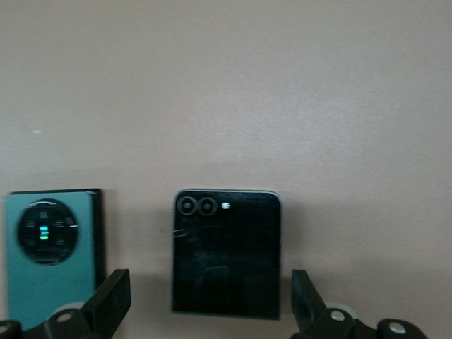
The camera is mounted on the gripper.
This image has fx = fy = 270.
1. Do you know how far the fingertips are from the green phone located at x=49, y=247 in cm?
12.1
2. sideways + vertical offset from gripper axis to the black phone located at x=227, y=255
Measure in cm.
1.0 right, 0.8 up
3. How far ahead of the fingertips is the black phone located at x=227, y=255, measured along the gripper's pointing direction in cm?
1.3
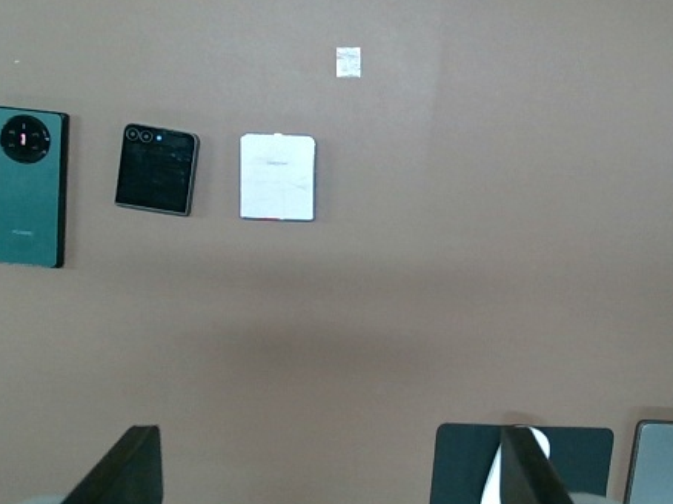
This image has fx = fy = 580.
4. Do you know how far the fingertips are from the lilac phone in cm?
43.9
